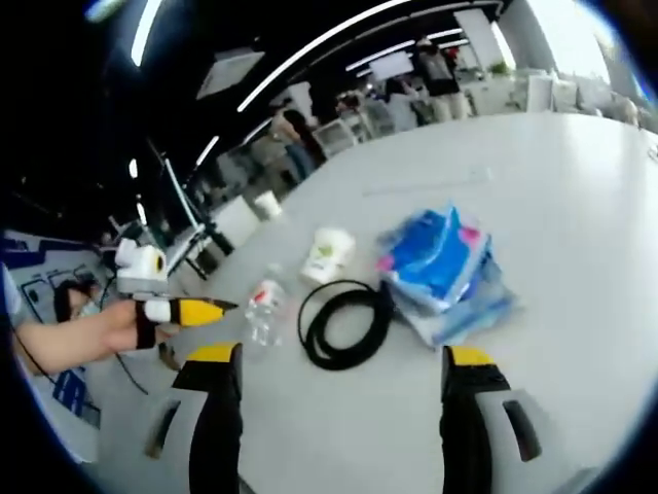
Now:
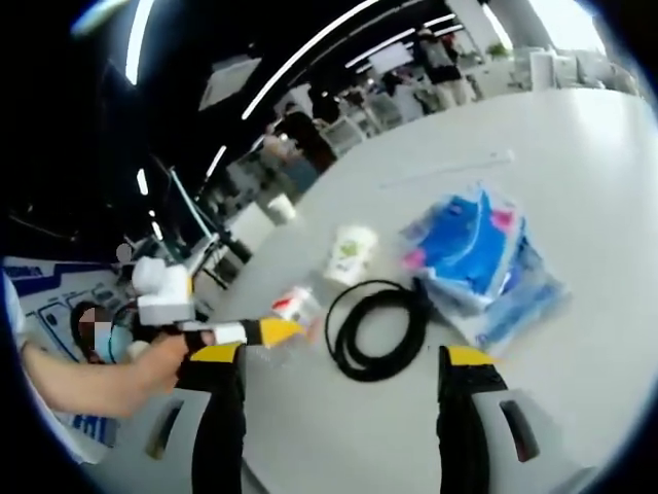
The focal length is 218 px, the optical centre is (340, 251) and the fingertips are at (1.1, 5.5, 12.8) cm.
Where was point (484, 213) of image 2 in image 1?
[452, 227]
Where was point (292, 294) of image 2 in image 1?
[268, 287]
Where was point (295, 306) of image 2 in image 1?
[271, 299]
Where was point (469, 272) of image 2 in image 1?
[432, 279]
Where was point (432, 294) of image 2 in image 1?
[395, 296]
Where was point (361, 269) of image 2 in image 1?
[335, 269]
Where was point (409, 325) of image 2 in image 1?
[373, 322]
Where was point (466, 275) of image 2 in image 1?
[428, 281]
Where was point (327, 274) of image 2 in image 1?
[303, 271]
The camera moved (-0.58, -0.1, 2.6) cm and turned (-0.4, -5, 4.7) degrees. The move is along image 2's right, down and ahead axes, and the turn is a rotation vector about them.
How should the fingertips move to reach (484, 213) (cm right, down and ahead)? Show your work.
Match in image 1: (452, 227)
Lens distortion: too large to triangulate
Depth ≈ 19.2 cm
Right of the camera ≈ 15.3 cm
Down from the camera ≈ -4.0 cm
From the fingertips = (right, down, depth) − fingertips = (15.3, -4.0, 19.2) − (1.1, 5.5, 12.8) = (14.2, -9.5, 6.4) cm
Between the fingers? no
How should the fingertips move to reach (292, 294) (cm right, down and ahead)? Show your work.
Match in image 1: (268, 287)
Lens distortion: small
Corrected for the turn = (268, 287) rotated by (0.4, 5, -4.7) degrees = (292, 289)
Disparity in y = 289 − 294 = -5 px, too small to triangulate
Depth ≈ 28.3 cm
Right of the camera ≈ -6.4 cm
Down from the camera ≈ 5.8 cm
From the fingertips = (right, down, depth) − fingertips = (-6.4, 5.8, 28.3) − (1.1, 5.5, 12.8) = (-7.5, 0.3, 15.5) cm
Between the fingers? no
